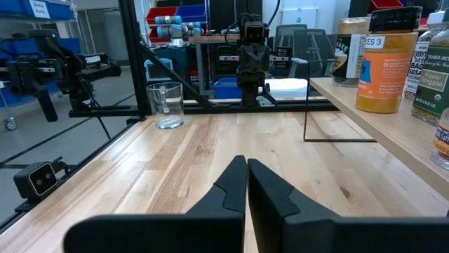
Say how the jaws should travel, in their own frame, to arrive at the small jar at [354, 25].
right 19.7 cm, then up 8.3 cm, then forward 30.4 cm
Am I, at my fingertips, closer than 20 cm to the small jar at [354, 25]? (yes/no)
no
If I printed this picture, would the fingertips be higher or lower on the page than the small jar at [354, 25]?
lower
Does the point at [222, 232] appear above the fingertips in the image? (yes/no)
no
